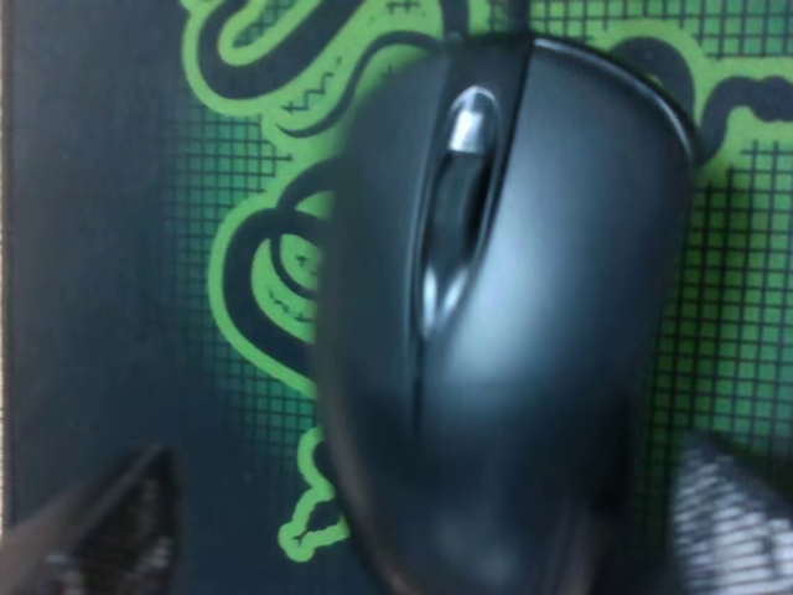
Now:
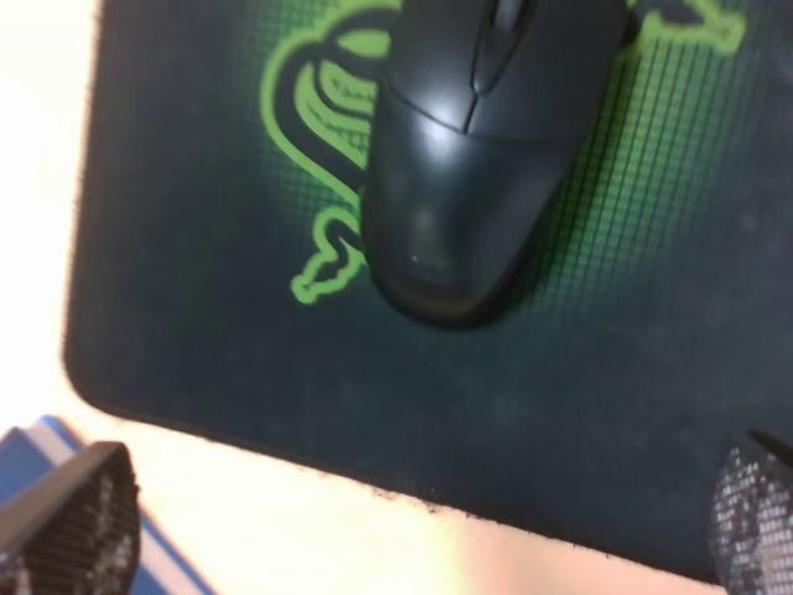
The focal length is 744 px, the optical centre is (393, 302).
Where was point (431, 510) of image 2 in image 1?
out of view
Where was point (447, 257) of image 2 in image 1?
[477, 527]
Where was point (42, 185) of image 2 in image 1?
out of view
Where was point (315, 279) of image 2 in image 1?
[309, 527]
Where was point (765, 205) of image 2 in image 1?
out of view
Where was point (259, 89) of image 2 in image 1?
[205, 280]
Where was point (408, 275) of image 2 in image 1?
[423, 553]
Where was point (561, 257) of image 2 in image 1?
[659, 472]
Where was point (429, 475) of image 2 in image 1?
out of view
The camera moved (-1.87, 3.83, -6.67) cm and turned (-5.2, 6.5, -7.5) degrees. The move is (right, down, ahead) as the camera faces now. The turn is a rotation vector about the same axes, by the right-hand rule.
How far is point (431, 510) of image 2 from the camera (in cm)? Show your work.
Same point in image 1: out of view, so can't triangulate
Depth ≈ 23.9 cm
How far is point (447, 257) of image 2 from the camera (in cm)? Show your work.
Same point in image 1: (477, 527)
Lens distortion: small
Corrected for the turn = (477, 527) rotated by (5.2, -6.5, 7.5) degrees = (367, 458)
Disparity in y = 458 - 257 = 201 px
Pixels from centre = 458 - 302 = 156 px
Depth = (focal length · move down - pixels from centre · move ahead) / disparity = (744 · 3.83 - 156 · (-6.67)) / 201 = (2849.52 - (-1040.52)) / 201 = 3890.04 / 201 = 19.4 cm
